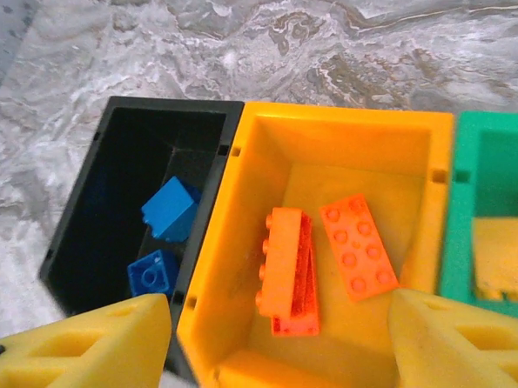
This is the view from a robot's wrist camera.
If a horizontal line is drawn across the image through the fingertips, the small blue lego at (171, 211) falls above it.
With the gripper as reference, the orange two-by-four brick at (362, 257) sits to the right.
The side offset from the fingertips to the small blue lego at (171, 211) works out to 3.2 in to the left.
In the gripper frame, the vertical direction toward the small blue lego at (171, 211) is down.
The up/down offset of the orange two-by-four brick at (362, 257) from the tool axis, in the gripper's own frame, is 2.5 in down.
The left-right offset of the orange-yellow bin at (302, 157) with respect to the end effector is 0.8 in to the right.
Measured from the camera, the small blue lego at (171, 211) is 10.3 in away.
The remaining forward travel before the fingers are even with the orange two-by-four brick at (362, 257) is 4.0 in.
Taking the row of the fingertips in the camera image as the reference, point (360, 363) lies below it.
